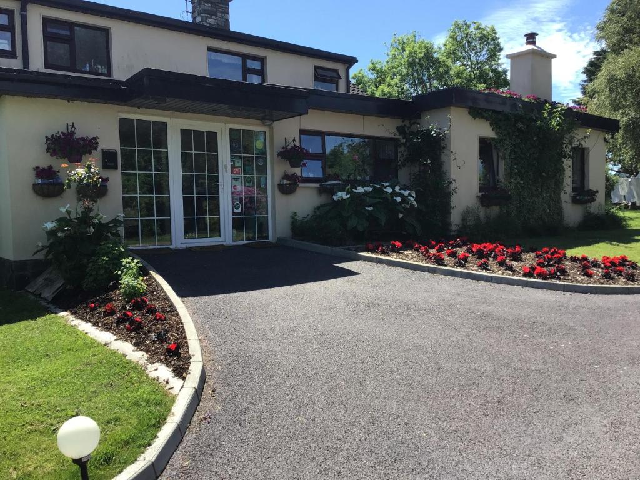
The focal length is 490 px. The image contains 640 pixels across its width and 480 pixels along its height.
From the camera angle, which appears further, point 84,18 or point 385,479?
point 84,18

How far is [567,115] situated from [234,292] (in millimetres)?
12299

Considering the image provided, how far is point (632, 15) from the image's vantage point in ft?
74.7

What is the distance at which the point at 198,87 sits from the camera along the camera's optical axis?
8773 millimetres

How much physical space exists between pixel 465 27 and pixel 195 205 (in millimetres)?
41862

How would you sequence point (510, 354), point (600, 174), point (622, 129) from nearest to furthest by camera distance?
point (510, 354), point (600, 174), point (622, 129)

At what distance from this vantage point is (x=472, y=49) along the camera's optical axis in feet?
147

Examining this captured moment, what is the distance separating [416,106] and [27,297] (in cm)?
978

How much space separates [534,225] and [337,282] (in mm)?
8560

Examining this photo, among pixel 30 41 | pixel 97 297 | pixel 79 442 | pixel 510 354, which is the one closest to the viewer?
pixel 79 442

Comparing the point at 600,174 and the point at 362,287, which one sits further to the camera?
the point at 600,174

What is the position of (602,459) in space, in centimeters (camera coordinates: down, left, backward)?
(130, -167, -293)

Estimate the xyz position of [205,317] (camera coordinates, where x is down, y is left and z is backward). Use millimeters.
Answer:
(911, 1347, -5844)

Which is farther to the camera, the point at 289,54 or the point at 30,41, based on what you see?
the point at 289,54

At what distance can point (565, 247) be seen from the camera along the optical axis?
11359 millimetres

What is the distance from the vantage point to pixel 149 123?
9.88m

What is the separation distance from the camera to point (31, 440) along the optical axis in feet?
10.3

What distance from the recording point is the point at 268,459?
119 inches

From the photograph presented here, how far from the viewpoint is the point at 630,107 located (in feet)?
66.3

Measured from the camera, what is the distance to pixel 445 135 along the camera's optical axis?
40.2 feet

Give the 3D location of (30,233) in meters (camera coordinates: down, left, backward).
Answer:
(-0.11, 4.95, -8.47)

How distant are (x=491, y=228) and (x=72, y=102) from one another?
9697 millimetres

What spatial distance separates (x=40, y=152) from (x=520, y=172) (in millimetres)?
11599
